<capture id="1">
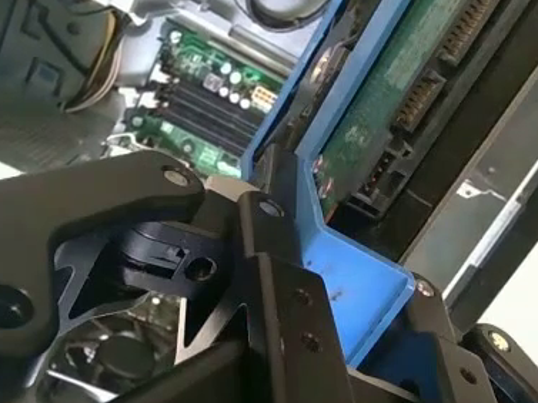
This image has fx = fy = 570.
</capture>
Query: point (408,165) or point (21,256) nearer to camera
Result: point (21,256)
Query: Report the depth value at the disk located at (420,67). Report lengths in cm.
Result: 13.4
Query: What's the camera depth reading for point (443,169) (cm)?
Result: 13.6
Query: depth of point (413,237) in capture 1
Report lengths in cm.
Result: 14.0
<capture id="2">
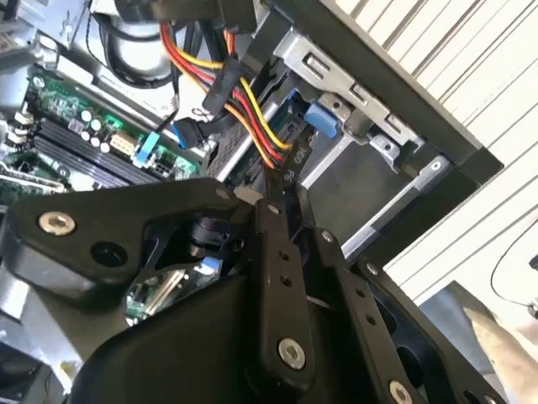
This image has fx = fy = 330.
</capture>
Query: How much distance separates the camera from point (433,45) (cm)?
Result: 29.3
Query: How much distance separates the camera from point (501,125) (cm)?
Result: 33.8
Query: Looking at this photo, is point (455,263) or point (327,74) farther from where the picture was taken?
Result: point (455,263)
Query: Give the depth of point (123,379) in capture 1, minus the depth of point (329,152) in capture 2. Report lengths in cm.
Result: 23.3
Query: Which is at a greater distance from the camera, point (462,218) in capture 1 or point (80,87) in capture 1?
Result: point (80,87) in capture 1
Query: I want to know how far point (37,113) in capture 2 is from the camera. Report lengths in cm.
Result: 28.9
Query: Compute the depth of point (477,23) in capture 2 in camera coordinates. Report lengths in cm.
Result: 28.5
